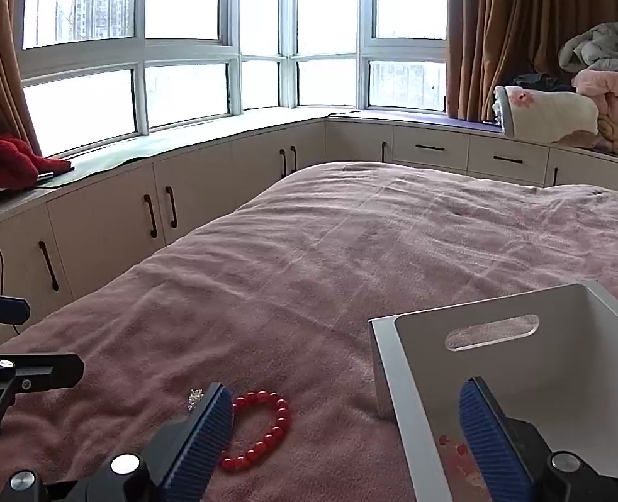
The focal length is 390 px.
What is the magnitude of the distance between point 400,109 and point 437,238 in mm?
1901

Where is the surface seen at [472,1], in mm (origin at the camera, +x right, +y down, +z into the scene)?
(830, -1372, 1631)

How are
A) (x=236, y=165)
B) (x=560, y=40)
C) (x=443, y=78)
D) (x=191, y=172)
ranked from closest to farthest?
1. (x=191, y=172)
2. (x=236, y=165)
3. (x=560, y=40)
4. (x=443, y=78)

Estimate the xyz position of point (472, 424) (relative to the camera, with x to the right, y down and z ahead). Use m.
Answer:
(0.047, 0.050, 0.096)

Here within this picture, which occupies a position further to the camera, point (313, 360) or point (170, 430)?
point (313, 360)

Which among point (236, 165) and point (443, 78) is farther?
point (443, 78)

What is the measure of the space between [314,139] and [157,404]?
5.372 feet

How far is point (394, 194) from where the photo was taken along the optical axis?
2.324ft

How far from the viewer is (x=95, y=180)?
875 millimetres

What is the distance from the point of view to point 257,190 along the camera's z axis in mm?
1498

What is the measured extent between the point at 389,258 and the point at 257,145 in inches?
42.43

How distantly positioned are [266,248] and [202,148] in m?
0.789

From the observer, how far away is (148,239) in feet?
3.525

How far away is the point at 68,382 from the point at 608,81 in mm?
1866

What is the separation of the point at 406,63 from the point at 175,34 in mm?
1344

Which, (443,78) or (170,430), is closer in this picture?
(170,430)

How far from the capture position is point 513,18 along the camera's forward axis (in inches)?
59.32

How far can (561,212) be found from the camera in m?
0.558

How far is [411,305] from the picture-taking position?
1.311 ft

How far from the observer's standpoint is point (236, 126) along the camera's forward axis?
1574 millimetres

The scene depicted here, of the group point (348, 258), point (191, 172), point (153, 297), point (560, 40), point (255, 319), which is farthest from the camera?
point (560, 40)

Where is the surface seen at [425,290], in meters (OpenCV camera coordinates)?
(0.131, 0.044, 0.421)

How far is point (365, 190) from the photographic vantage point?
72.9 cm
